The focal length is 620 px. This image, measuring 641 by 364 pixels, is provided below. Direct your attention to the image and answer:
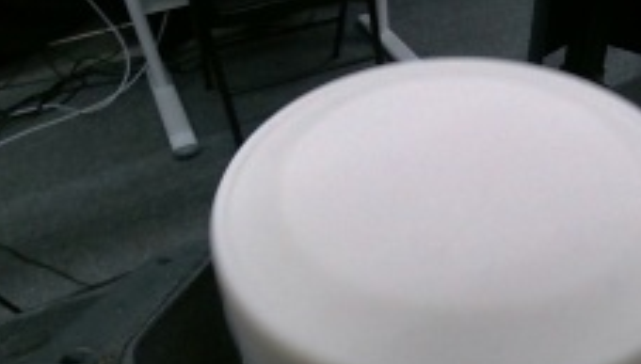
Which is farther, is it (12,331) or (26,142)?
(26,142)

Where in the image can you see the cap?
(464, 213)

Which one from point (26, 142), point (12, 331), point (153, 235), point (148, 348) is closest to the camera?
point (148, 348)

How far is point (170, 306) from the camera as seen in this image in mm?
80

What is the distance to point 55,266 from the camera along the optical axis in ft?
5.148

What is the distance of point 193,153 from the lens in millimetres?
1887

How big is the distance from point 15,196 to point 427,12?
164.6 centimetres

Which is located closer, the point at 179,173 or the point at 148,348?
the point at 148,348

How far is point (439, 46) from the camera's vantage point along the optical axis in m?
2.331

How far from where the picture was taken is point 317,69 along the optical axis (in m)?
2.297

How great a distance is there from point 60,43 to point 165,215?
3.095 feet

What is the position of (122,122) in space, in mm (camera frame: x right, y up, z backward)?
(-599, 178, -2059)

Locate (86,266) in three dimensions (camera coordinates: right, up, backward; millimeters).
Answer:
(-548, -206, -1557)

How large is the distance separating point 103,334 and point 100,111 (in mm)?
2162

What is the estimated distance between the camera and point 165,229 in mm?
1633

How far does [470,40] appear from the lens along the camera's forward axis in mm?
2348

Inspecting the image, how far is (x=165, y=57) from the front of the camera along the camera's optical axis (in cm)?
236.8

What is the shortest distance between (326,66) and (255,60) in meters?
0.269
